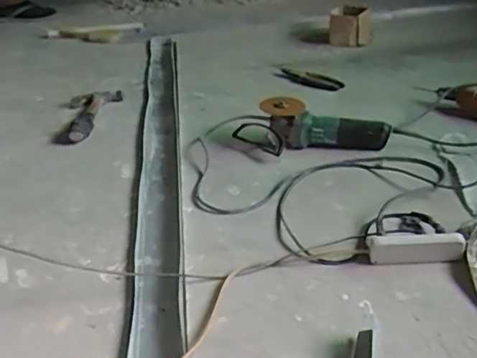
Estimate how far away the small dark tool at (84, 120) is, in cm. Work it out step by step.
Edges: (105, 91), (56, 143)
Real size across the line of sight ≈ 17.9 cm
Size in pixels = √((105 - 56)² + (143 - 91)²) = 71 px
Focal length ≈ 570 px
Distance = focal length × real size / size in pixels = 570 × 17.9 / 71 = 143.7 cm
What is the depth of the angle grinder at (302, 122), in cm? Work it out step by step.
Edges: (259, 106), (387, 141)
Real size across the line of sight ≈ 29.3 cm
Size in pixels = √((387 - 259)² + (141 - 106)²) = 133 px
Distance = focal length × real size / size in pixels = 570 × 29.3 / 133 = 125.6 cm
